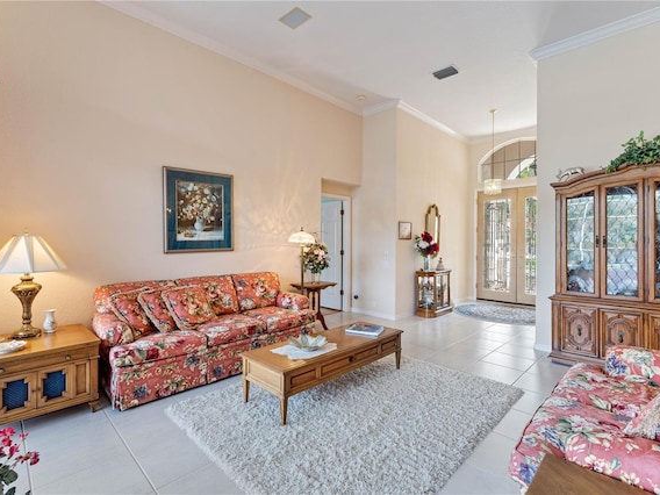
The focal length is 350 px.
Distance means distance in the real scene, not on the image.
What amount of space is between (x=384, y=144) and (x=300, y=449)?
16.8ft

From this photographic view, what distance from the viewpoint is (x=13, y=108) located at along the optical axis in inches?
118

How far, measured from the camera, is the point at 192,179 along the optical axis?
4.13 m

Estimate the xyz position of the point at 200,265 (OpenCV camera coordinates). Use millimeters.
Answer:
(-1596, 222, 4278)

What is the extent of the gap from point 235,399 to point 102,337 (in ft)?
3.97

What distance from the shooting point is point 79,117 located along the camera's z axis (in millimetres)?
3345

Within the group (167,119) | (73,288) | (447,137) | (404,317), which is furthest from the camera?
(447,137)

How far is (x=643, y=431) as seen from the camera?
1386 millimetres

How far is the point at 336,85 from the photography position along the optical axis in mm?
5411

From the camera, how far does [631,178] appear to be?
11.6 feet

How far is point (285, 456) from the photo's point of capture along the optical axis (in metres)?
2.18

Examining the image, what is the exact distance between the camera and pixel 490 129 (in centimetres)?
733

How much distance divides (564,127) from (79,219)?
5.44 meters

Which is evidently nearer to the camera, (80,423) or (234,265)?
(80,423)

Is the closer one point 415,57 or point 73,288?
point 73,288

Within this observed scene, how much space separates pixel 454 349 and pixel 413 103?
161 inches

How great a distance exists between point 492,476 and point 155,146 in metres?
4.20

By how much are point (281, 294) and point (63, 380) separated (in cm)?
240

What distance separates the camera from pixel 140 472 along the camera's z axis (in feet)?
6.77

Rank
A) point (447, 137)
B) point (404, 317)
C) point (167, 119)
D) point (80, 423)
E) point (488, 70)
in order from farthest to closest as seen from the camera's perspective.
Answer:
point (447, 137)
point (404, 317)
point (488, 70)
point (167, 119)
point (80, 423)

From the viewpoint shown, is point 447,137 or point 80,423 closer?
point 80,423

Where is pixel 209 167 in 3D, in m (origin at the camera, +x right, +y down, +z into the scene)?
(-1.49, -0.99, 4.31)

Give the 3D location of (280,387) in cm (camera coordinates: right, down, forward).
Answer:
(-36, 101, 250)
